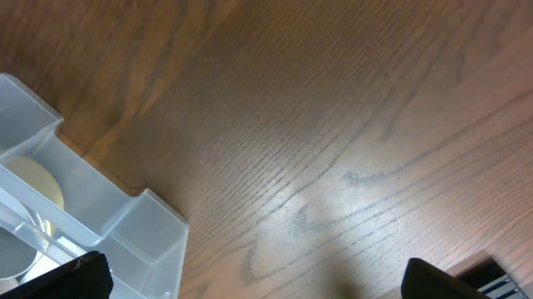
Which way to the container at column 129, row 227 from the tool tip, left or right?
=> Going by the photo, left.
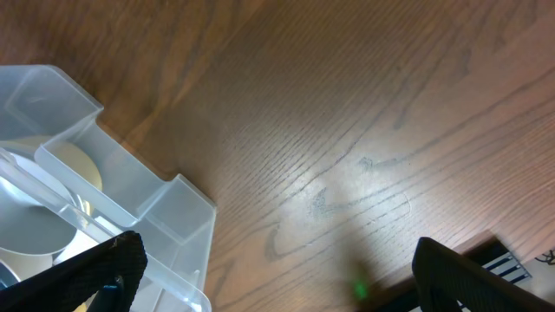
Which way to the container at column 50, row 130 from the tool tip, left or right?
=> Going by the photo, left.
